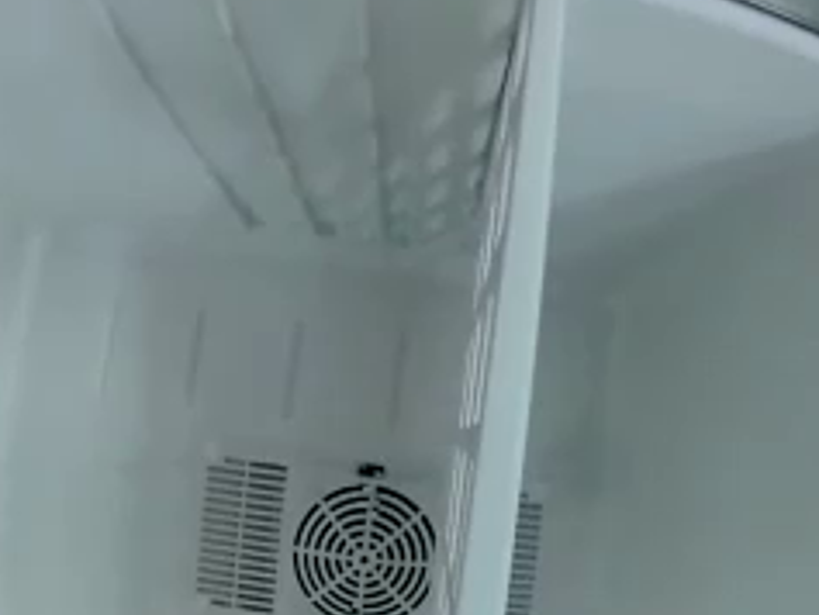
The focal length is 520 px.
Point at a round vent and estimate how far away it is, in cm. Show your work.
Location: (364, 547)
Edges: (314, 504), (417, 607)
Size in the image = √((417 − 314)² + (607 − 504)²) = 146 px
Actual size ≈ 8.1 cm
Depth = focal length × actual size / size in the image = 520 × 8.1 / 146 = 28.8 cm
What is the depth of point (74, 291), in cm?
27.1
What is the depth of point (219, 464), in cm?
27.7
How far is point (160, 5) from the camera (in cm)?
11.2
